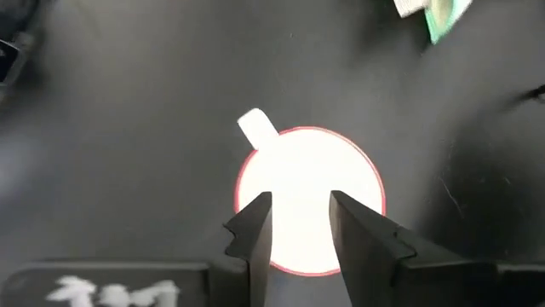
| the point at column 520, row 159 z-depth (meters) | 0.25 |
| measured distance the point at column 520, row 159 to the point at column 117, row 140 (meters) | 0.39 |
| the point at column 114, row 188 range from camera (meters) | 0.27 |
